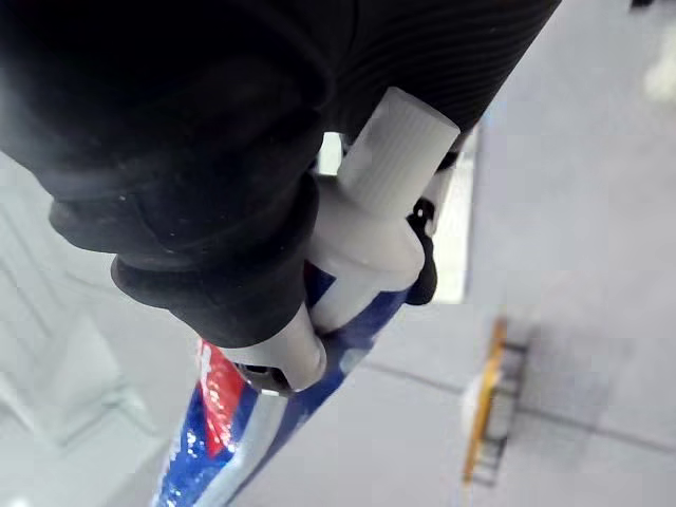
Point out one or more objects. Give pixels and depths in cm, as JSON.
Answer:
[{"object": "white cap", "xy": [376, 211], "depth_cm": 9.4}]

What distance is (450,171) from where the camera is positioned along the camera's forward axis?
0.448 ft

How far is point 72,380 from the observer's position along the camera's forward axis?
1268 millimetres

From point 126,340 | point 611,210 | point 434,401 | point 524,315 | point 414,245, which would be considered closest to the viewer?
point 414,245

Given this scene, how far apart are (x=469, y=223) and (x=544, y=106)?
0.489ft

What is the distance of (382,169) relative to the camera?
88 millimetres

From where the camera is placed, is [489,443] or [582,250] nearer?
[582,250]

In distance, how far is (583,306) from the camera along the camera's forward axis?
39.1 cm

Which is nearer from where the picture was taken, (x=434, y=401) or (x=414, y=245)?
(x=414, y=245)

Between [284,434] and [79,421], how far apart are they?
1.638 metres

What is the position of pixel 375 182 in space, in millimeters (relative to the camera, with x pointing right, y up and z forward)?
(14, 24, 90)

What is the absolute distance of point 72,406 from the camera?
4.191 ft

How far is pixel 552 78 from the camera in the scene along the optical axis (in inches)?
12.49

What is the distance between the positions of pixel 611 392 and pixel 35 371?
5.579 feet

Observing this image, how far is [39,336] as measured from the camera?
120.1 cm

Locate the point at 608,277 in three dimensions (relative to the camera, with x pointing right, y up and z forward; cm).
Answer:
(32.3, -1.2, 36.3)

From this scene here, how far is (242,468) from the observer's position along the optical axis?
0.123 m

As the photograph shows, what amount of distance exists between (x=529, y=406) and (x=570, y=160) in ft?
1.193
